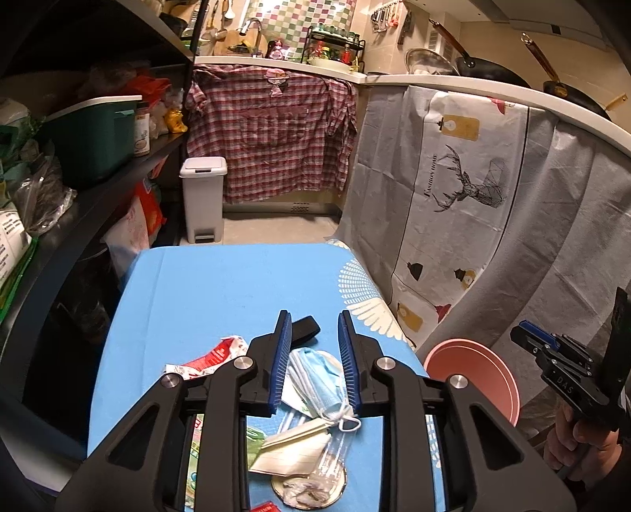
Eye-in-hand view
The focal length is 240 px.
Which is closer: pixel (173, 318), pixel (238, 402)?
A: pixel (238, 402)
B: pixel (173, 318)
A

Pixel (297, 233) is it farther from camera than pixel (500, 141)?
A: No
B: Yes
B

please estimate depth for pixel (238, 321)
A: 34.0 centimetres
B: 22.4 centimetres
A

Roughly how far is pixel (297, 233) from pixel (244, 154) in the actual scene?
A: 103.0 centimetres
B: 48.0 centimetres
B

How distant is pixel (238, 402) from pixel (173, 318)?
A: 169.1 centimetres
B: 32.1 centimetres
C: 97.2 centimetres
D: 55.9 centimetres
B

